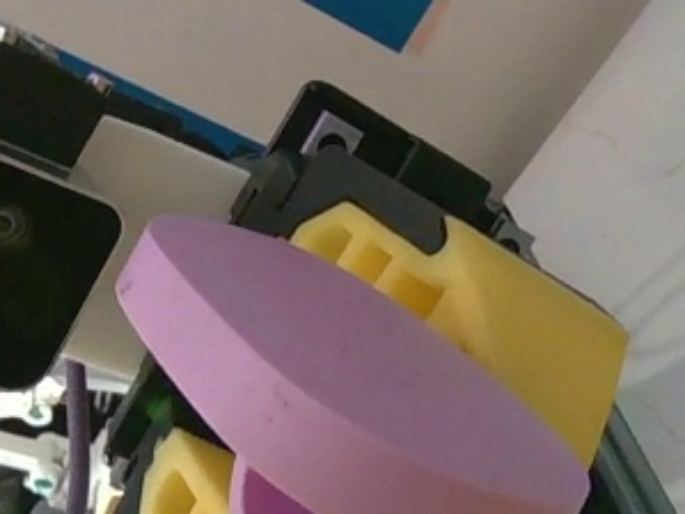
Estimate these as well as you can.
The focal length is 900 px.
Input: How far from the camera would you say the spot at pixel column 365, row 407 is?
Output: The camera is 7.7 centimeters from the spot at pixel column 365, row 407.
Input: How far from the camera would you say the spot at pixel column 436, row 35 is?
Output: The camera is 72.8 centimeters from the spot at pixel column 436, row 35.
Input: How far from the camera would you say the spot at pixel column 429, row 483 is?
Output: The camera is 7.2 centimeters from the spot at pixel column 429, row 483.
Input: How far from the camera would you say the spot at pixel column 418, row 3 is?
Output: The camera is 71.2 centimeters from the spot at pixel column 418, row 3.
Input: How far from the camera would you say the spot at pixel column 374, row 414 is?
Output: The camera is 7.7 centimeters from the spot at pixel column 374, row 414.
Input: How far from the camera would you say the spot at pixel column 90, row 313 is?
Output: The camera is 20.3 centimeters from the spot at pixel column 90, row 313.
